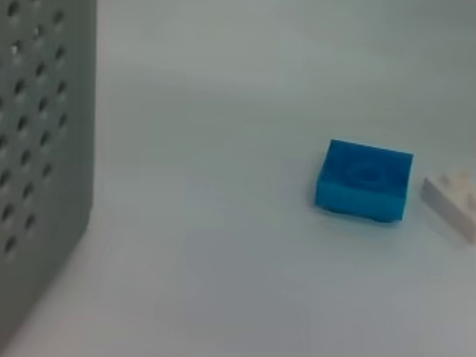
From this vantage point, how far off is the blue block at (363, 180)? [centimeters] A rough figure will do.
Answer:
~32 centimeters
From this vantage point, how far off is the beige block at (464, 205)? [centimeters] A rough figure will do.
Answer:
~31 centimeters
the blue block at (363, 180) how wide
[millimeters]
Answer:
~31 millimeters
